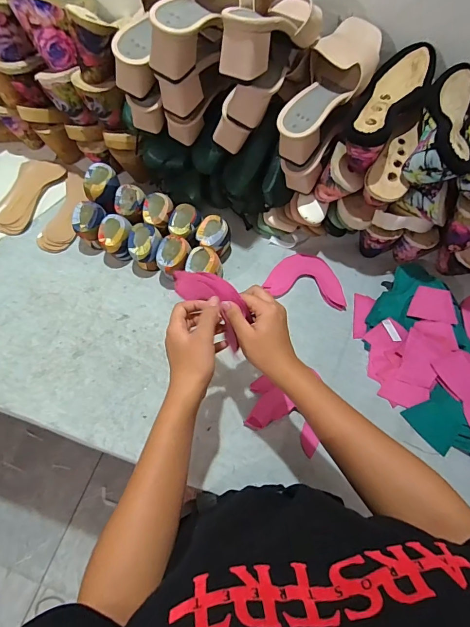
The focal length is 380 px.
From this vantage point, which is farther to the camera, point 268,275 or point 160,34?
point 268,275

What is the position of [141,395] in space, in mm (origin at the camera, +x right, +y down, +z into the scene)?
(-143, 126, 581)

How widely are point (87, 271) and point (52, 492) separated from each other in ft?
2.816

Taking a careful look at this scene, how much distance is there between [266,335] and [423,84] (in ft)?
1.470

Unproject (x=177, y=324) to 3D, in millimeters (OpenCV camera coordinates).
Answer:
(-65, 12, 427)

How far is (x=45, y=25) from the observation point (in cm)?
52.6

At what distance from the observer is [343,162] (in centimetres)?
54.7

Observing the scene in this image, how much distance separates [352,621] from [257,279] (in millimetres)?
523

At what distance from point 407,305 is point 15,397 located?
628 mm

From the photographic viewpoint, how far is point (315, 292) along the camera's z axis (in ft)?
2.147

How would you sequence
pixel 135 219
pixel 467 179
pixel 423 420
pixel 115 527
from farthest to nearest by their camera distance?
pixel 135 219, pixel 423 420, pixel 467 179, pixel 115 527

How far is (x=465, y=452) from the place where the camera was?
0.552 meters

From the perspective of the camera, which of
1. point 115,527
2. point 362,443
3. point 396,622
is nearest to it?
point 396,622

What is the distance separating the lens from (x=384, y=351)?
60.8cm

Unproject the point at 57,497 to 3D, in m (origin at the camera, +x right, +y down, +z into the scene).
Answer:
(-0.548, 0.566, 1.166)

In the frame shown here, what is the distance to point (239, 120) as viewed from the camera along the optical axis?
515 millimetres

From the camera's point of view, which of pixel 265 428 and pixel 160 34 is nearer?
pixel 160 34

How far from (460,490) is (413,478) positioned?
10.26 inches

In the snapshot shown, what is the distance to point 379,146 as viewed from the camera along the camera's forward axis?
49.5 cm

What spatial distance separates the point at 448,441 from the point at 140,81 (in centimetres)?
67.4

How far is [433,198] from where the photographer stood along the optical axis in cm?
53.0

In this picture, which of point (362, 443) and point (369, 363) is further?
point (369, 363)

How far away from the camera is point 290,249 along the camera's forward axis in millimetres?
688
